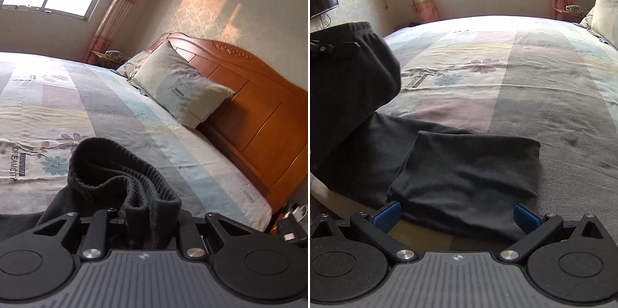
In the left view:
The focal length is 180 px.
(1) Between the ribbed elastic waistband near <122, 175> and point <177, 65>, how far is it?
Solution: About 108.9 centimetres.
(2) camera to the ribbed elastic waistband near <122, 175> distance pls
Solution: The camera is 14.3 centimetres from the ribbed elastic waistband near <122, 175>.
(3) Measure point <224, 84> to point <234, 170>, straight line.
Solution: roughly 57.2 centimetres
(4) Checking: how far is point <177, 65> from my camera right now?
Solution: It's about 103.9 centimetres away.
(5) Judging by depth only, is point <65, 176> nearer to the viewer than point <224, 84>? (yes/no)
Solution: Yes.
